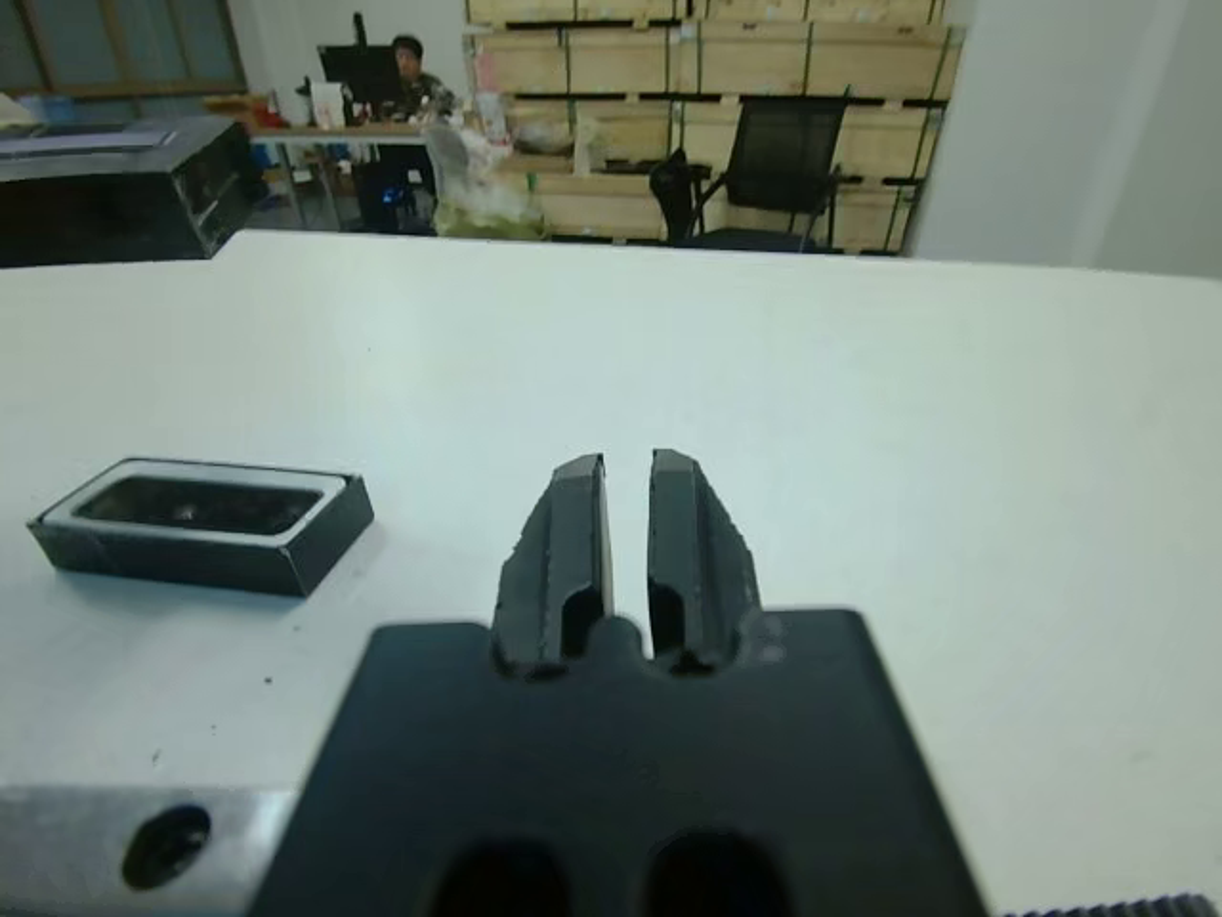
How long does the box at [201, 524] measure from end to end in cm? Format: JSON Answer: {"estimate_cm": 11}
How far does the camera sit from the box at [201, 524] in cm? Format: JSON Answer: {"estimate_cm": 20}
